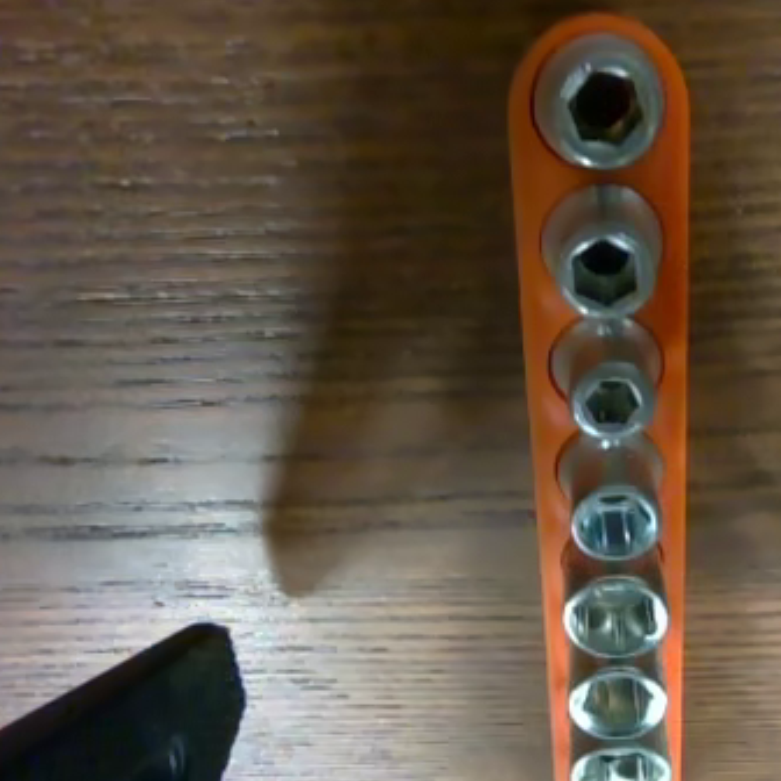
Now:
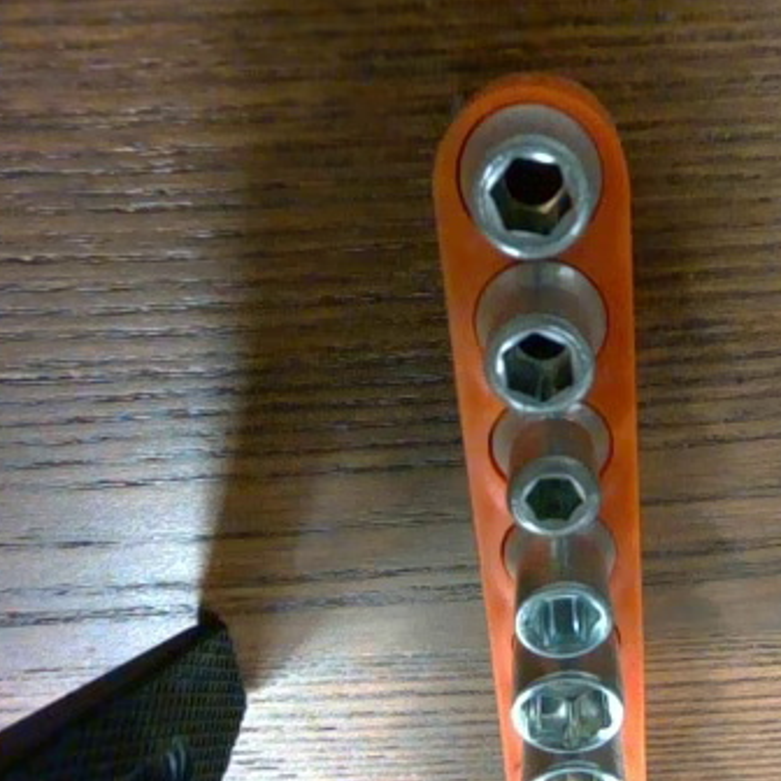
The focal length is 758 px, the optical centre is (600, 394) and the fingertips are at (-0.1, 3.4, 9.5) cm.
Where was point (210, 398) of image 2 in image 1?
[285, 321]
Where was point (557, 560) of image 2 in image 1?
[612, 465]
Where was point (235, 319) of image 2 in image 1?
[313, 245]
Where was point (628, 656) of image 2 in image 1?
[671, 572]
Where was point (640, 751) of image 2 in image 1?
[678, 672]
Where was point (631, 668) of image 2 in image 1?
[673, 583]
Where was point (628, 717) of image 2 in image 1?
[671, 627]
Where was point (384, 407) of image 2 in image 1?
[449, 335]
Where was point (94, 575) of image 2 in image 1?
[168, 492]
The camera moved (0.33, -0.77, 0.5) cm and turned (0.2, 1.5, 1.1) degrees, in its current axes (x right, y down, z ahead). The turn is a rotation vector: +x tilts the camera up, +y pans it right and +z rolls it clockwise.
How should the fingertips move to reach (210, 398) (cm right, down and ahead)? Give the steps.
Match in image 1: (285, 321)
Lens distortion: small
Without the rotation = (285, 321) rotated by (-0.2, -1.5, -1.1) degrees = (260, 329)
Shift in y = 329 − 398 = -69 px
Pixels from centre = 329 − 394 = -65 px
Depth = (focal length × move down − pixels from centre × move ahead) / shift = (758 × (-0.77) − (-65) × 0.5) / (-69) = (-583.66 − (-32.5)) / (-69) = -551.16 / (-69) = 8.0 cm
Right of the camera = (x − centre x) × depth / focal length = (210 − 600) × 8.0 / 758 = -4.1 cm
Down from the camera = (y − centre y) × depth / focal length = (398 − 394) × 8.0 / 758 = 0.0 cm
Offset = (right, down, depth) − fingertips = (-4.1, 0.0, 8.0) − (-0.1, 3.4, 9.5) = (-4.0, -3.4, -1.5) cm
If I closed now, would that point be between the fingertips? no
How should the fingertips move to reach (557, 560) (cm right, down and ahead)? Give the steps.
Match in image 1: (612, 465)
Lens distortion: small
Without the rotation = (612, 465) rotated by (-0.2, -1.5, -1.1) degrees = (594, 468)
Shift in y = 468 − 560 = -92 px
Pixels from centre = 468 − 394 = 74 px
Depth = (focal length × move down − pixels from centre × move ahead) / shift = (758 × (-0.77) − 74 × 0.5) / (-92) = (-583.66 − 37) / (-92) = -620.66 / (-92) = 6.7 cm
Right of the camera = (x − centre x) × depth / focal length = (557 − 600) × 6.7 / 758 = -0.4 cm
Down from the camera = (y − centre y) × depth / focal length = (560 − 394) × 6.7 / 758 = 1.5 cm
Offset = (right, down, depth) − fingertips = (-0.4, 1.5, 6.7) − (-0.1, 3.4, 9.5) = (-0.3, -1.9, -2.8) cm
If I closed now, would that point be between the fingertips? no
